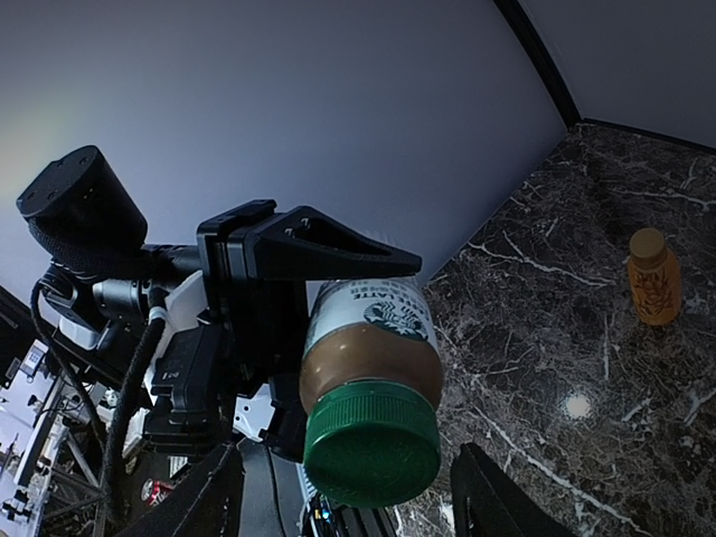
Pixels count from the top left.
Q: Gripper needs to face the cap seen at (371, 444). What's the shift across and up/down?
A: 6 millimeters right / 5 millimeters up
